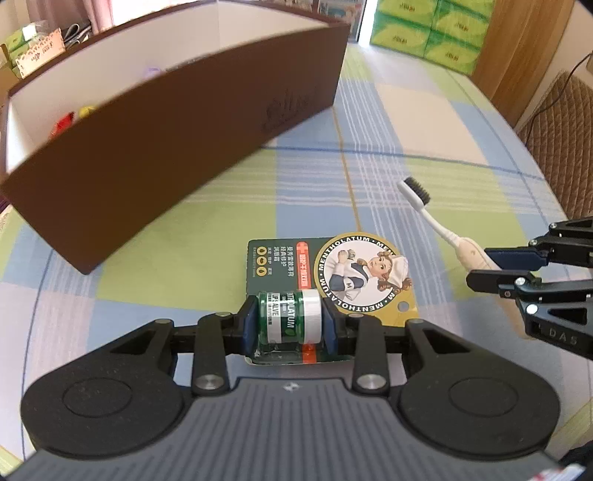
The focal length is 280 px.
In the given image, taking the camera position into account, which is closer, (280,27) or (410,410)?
(410,410)

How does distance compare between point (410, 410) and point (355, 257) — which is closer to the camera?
point (410, 410)

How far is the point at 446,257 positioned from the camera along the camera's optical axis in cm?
22.7

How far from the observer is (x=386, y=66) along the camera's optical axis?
43.5 centimetres

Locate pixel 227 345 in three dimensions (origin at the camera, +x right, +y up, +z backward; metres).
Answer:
(-0.024, -0.039, -0.093)

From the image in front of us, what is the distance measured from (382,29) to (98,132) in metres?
0.602

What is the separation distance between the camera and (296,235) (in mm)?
227

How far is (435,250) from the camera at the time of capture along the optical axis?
23.0 centimetres

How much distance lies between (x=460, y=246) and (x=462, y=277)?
0.191ft

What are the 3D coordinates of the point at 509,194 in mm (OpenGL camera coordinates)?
(290, 57, -284)

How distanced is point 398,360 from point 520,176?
0.361m

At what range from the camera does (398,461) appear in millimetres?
36

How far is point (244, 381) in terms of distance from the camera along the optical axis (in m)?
0.062

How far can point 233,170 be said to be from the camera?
0.851 feet

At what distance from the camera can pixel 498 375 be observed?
0.052 meters

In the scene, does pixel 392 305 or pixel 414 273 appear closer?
pixel 392 305

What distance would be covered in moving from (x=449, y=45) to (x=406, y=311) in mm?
630

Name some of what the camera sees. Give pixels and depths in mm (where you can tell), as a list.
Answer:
- brown open box (178, 148): 189 mm
- chair (556, 122)
- green Mentholatum lip balm pack (334, 276): 154 mm
